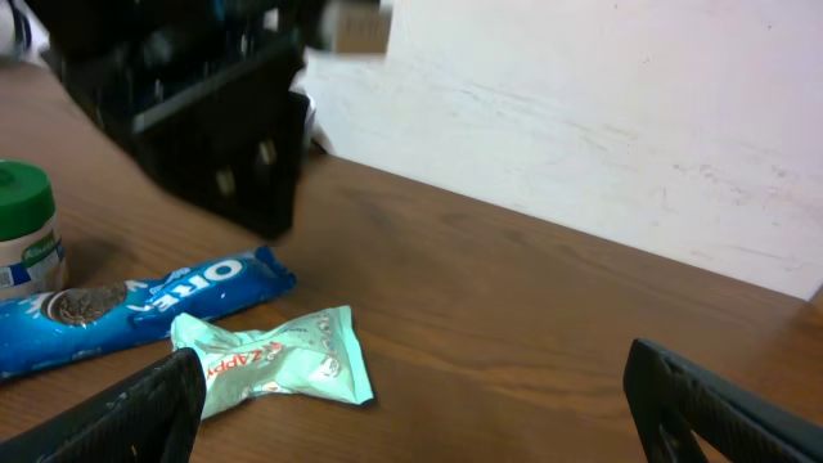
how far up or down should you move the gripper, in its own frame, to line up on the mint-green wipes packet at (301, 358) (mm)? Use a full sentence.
The gripper's vertical error to the mint-green wipes packet at (301, 358), expressed in its own frame, is 111 millimeters down.
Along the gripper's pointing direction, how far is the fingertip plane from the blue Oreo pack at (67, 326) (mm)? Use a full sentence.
Along the gripper's pointing direction, the blue Oreo pack at (67, 326) lies ahead of the fingertips by 125 millimeters.
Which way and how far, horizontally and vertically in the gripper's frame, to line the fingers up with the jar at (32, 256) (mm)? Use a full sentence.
To center the jar at (32, 256) on the tool axis, the gripper moves 234 millimeters left and 51 millimeters down.
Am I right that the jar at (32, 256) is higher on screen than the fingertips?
Yes.
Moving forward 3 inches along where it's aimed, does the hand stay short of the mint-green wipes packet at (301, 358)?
yes
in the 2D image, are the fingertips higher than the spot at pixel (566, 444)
Yes.
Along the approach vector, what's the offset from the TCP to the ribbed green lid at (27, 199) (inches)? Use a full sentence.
Ignoring sideways offset, the ribbed green lid at (27, 199) is ahead of the fingertips along the tool axis by 6 inches.
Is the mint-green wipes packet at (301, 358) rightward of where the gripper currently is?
no
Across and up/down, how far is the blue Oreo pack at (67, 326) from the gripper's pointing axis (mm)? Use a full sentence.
Aligning the claw with the blue Oreo pack at (67, 326) in the gripper's frame takes 202 millimeters left and 82 millimeters down.
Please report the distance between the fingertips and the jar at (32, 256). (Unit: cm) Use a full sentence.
Right now, the jar at (32, 256) is 28 centimeters from the gripper tips.
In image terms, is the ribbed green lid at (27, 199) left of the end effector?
yes
